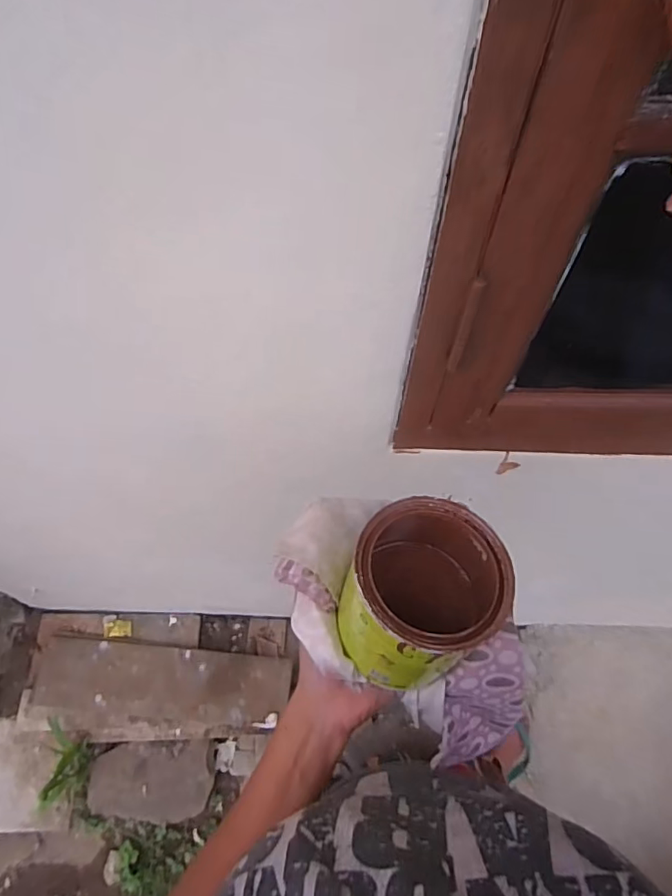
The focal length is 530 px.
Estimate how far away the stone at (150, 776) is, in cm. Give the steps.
Opposite edges: (89, 781), (214, 781)
Physical size ≈ 28.9 cm
Size in the image = 214 - 89 = 125 px
Depth = focal length · physical size / size in the image = 530 · 28.9 / 125 = 122.5 cm
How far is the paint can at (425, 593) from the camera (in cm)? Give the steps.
Opposite edges: (417, 496), (417, 688)
Physical size ≈ 13.9 cm
Size in the image = 688 - 496 = 192 px
Depth = focal length · physical size / size in the image = 530 · 13.9 / 192 = 38.4 cm
